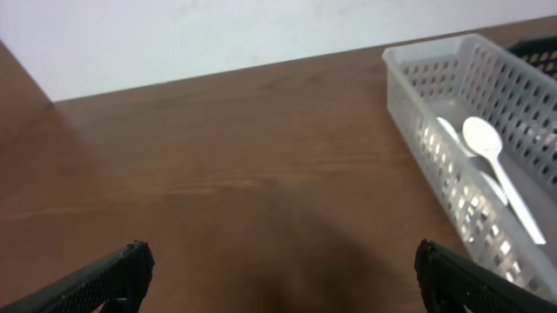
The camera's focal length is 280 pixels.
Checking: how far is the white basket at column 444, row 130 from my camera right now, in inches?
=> 10.0 in
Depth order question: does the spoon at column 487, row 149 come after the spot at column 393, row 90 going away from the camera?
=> no
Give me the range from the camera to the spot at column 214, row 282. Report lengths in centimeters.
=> 27.6 cm
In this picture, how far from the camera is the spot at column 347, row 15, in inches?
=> 21.8 in
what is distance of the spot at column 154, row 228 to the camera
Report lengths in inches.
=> 13.3 in
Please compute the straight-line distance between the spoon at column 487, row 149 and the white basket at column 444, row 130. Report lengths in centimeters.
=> 11.9 cm
